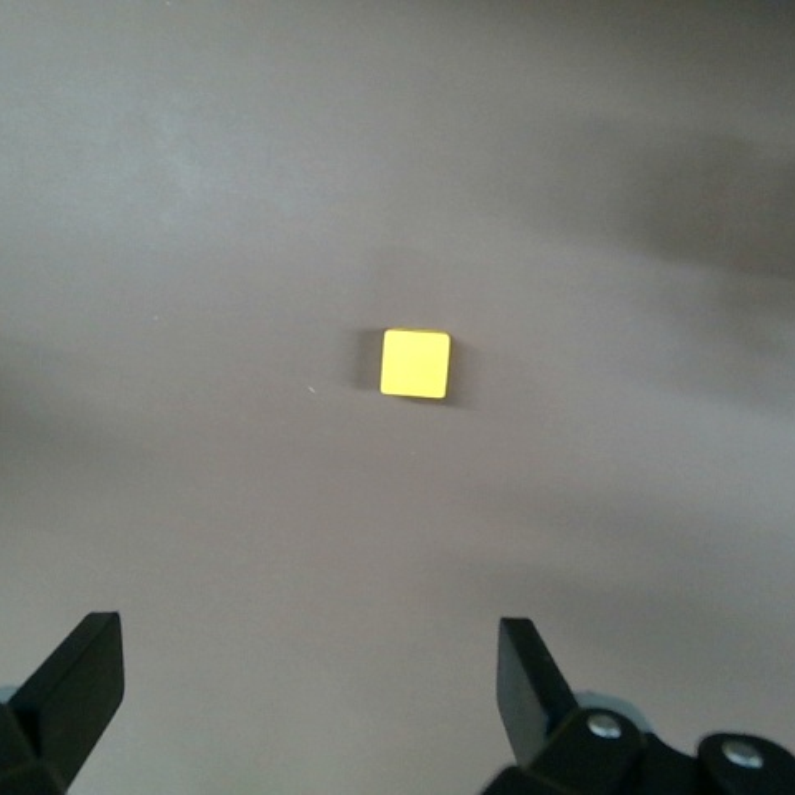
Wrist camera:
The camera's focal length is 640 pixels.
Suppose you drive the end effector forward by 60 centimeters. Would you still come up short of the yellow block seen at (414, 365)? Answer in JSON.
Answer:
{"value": false}
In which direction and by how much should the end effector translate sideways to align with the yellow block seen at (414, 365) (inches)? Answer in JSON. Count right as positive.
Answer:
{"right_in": 2.2}
